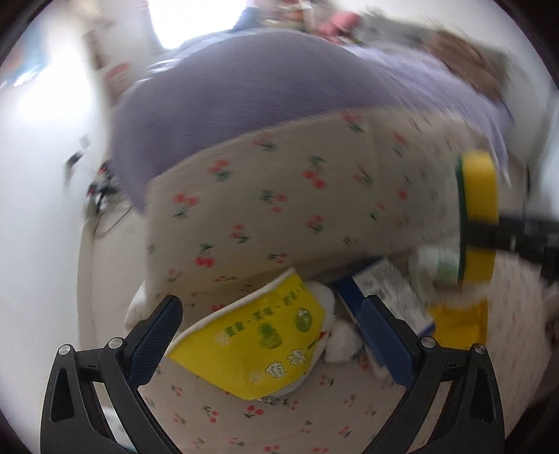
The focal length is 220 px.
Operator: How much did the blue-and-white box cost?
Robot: I can't tell its price from the picture.
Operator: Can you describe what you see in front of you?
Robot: I see a yellow and white item with a leafy pattern, a blue-and-white box and a few other small things lying on a pale cloth printed with red and green motifs, with my two dark gripper fingers in front.
Operator: What distance is there between the blue-and-white box at (384, 290) and the point at (258, 342)? Measure in m.
Robot: approximately 0.115 m
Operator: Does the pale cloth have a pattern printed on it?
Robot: Yes, it has a red and green print.
